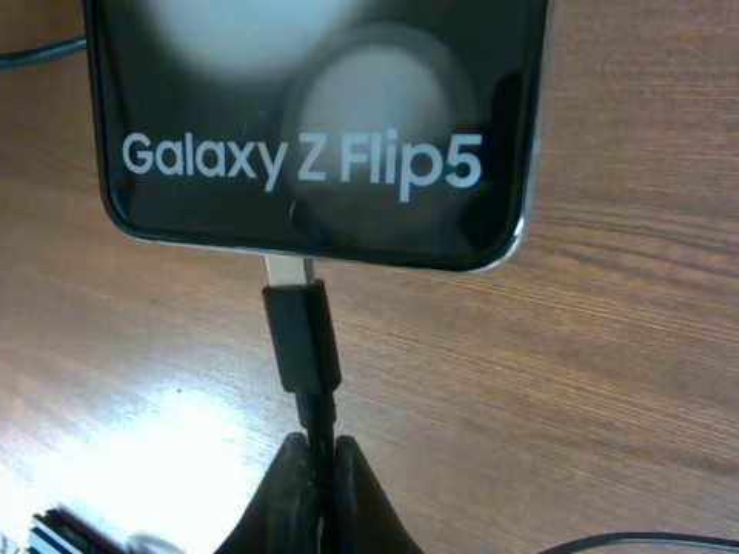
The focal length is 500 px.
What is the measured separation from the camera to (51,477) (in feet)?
1.56

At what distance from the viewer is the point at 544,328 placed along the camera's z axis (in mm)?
307

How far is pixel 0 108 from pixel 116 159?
692 millimetres

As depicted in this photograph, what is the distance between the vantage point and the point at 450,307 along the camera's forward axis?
33.2 centimetres

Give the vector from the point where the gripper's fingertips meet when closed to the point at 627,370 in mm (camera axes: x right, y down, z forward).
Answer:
(150, 17, 193)

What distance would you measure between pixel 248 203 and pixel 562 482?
0.935 ft

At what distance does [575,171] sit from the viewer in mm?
311

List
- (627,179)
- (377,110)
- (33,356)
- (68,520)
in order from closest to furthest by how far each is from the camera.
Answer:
(377,110)
(627,179)
(68,520)
(33,356)

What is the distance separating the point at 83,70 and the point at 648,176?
556 mm

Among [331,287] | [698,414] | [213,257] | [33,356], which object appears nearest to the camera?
[698,414]

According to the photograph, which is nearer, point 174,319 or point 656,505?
point 656,505

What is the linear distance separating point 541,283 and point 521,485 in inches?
4.74

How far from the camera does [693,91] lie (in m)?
0.29

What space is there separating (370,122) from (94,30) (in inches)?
1.89

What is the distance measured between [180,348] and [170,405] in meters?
0.05

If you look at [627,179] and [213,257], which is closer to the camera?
[627,179]

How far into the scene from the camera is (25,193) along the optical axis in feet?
1.80

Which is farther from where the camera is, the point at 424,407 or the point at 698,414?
the point at 424,407

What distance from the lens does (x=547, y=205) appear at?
0.31 metres

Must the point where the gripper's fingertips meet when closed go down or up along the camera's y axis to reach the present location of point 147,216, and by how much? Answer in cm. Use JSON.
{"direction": "up", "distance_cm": 4.5}

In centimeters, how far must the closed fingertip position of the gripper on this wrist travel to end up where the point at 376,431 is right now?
25.9

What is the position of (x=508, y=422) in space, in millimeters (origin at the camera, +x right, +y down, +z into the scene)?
(84, 88, 310)

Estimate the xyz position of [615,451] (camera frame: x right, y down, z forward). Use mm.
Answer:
(134, 96, 286)

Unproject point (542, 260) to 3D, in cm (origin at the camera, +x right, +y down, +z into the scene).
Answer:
(10.4, -1.0, 31.2)

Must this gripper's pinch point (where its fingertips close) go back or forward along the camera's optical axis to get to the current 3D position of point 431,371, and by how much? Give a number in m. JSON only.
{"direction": "forward", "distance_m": 0.237}

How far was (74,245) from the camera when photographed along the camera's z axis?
500 millimetres

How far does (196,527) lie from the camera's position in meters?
0.40
